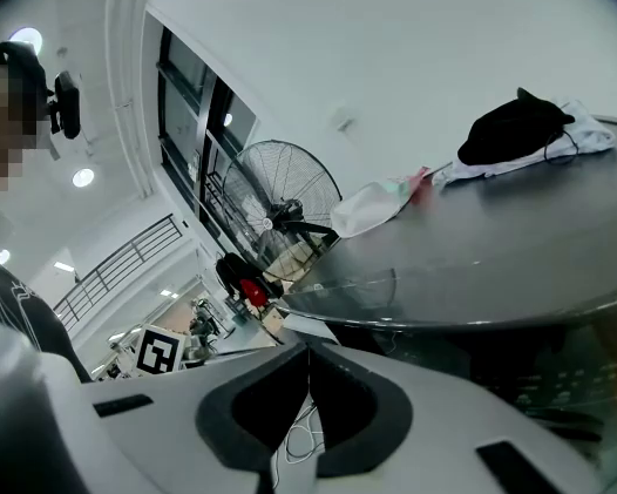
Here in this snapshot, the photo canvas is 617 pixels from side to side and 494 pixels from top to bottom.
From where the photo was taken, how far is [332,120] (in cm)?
76.9

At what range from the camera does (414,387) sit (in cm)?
5.0

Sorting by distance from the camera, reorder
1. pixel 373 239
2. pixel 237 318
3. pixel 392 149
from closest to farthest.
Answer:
pixel 373 239, pixel 392 149, pixel 237 318

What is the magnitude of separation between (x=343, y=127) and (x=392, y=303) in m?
0.889

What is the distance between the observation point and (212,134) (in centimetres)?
184.7

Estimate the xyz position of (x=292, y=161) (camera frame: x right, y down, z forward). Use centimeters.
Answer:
(-7.2, -39.4, 77.7)

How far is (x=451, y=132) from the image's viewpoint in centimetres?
49.7

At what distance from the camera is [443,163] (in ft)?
1.899

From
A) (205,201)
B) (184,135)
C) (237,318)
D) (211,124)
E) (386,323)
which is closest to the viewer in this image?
(386,323)

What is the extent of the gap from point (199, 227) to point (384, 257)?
4584mm

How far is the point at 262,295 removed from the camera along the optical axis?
3.138 m

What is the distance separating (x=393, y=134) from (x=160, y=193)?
20.531 feet

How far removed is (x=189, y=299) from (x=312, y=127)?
5.640 m

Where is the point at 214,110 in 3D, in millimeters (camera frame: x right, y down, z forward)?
(-1053, -1549, 1605)

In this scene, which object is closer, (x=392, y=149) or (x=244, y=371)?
(x=244, y=371)

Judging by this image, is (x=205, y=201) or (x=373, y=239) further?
(x=205, y=201)

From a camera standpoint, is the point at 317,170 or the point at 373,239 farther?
the point at 317,170

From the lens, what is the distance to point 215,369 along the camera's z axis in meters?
0.064

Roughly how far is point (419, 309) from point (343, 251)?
0.854 feet

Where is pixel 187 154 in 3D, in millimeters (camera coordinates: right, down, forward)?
(-2355, -1842, 2884)

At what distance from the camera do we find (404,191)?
31.3 cm

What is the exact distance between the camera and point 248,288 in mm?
3108

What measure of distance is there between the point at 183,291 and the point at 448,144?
6.152 m
